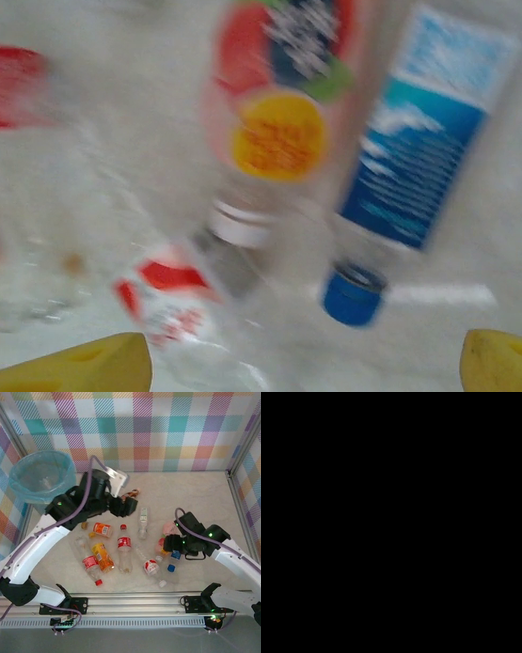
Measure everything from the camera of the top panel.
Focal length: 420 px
the blue cap @ (355, 292) left/right of gripper ... Right.
end effector approach distance the blue cap @ (355, 292) ... 93 millimeters.
